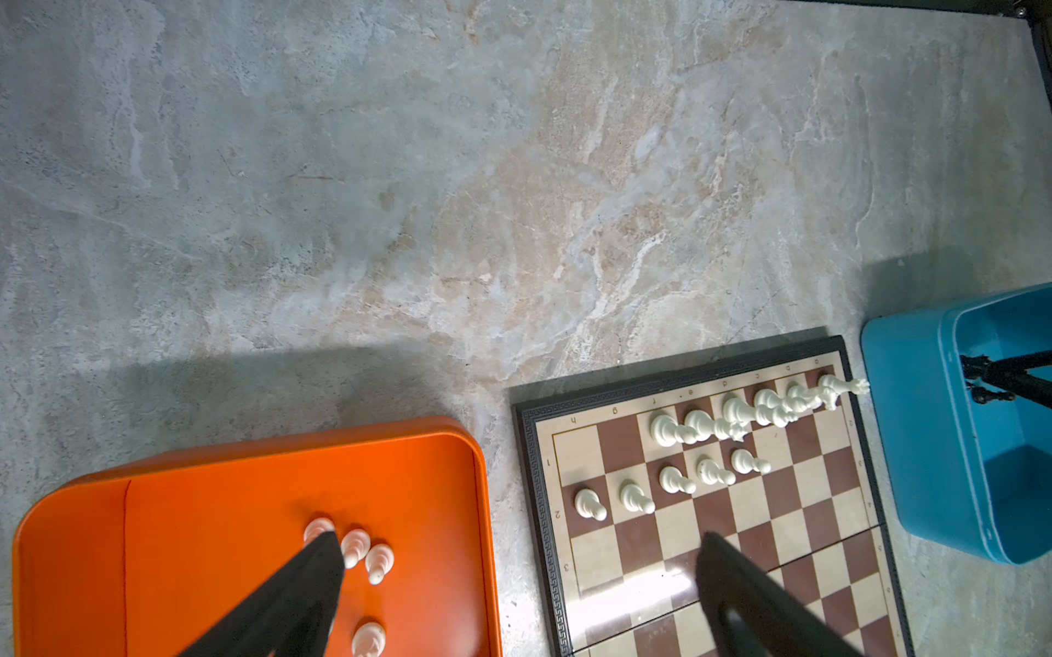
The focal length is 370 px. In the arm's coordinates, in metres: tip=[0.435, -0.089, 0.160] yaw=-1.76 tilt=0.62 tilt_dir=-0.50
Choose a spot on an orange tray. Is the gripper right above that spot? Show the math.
Orange tray: at (228, 512)
Spot straight below the gripper: (473, 469)
Offset right in the image ≈ -0.131 m
Offset up in the image ≈ -0.025 m
Image right, in the arm's axes = (cos(yaw), sin(yaw)) = (cos(-1.76), sin(-1.76)) = (-0.188, -0.982)
Image up, in the arm's axes = (-sin(yaw), cos(yaw)) = (0.982, -0.188)
Move = offset right × image right + offset up × image up = -0.131 × (-0.188, -0.982) + (-0.025) × (0.982, -0.188) = (0.000, 0.133) m
Goal = tip + move = (0.435, -0.089) + (0.000, 0.133) = (0.435, 0.044) m
Length of the move = √(0.000² + 0.133²) = 0.133 m
Lined up (within 0.02 m)? 0.133 ≥ 0.02, so no
